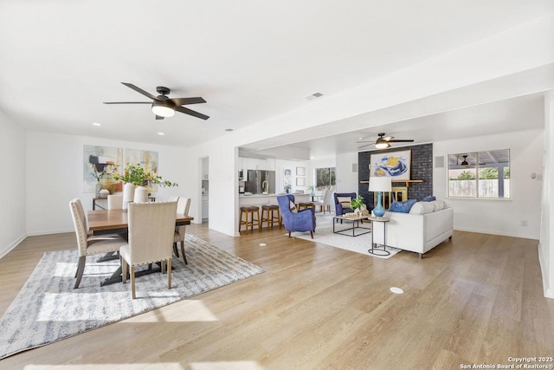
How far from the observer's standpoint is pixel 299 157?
839cm

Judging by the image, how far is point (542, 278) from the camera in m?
2.80

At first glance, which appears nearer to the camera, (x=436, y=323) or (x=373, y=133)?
(x=436, y=323)

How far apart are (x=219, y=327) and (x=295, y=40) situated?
261 cm

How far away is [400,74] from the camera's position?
8.26 feet

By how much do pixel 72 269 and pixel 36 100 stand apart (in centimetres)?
257

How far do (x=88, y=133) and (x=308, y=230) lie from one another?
5745 mm

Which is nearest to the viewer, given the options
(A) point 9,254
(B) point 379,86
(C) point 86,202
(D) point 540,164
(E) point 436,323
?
(E) point 436,323

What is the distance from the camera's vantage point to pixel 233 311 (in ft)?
7.05

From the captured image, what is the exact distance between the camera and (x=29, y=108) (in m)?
3.71

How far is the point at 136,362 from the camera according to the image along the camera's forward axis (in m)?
1.52

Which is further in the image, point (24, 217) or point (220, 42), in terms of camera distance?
point (24, 217)

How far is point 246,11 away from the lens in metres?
1.68

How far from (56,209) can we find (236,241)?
4.68 metres

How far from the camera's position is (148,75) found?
8.52 ft

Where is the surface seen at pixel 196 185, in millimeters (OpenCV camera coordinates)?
(-2573, 28, 7160)

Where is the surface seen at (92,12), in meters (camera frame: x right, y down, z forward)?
(-1.38, -1.29, 1.67)

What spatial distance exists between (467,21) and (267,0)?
1593 mm

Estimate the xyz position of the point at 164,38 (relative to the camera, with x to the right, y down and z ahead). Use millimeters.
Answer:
(-995, -1289, 1963)

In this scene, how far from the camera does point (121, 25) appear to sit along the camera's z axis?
5.91 feet

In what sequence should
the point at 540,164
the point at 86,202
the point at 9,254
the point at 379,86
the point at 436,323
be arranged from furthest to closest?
the point at 86,202
the point at 540,164
the point at 9,254
the point at 379,86
the point at 436,323

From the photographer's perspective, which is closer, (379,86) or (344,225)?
(379,86)

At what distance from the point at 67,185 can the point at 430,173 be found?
973cm
